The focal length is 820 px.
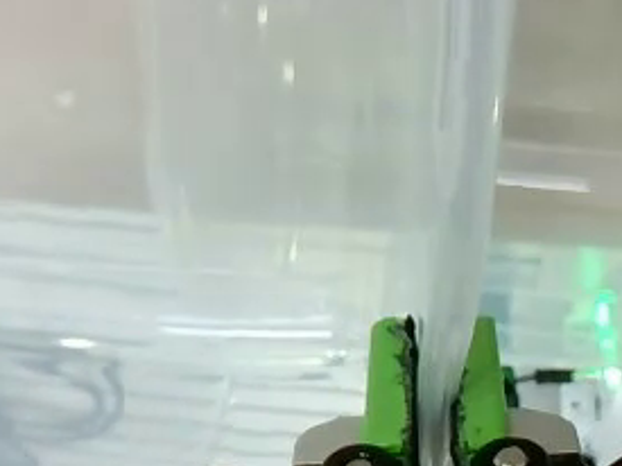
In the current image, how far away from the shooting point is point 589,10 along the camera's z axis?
0.335 m

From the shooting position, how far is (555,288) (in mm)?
416

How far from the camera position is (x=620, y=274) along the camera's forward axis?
0.409 meters

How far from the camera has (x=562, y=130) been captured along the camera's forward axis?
1.217 ft

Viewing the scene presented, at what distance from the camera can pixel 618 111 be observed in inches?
14.23

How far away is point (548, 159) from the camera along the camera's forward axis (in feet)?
1.248

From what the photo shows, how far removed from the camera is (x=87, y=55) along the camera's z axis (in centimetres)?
35.8

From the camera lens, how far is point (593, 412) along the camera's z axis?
55.3 cm
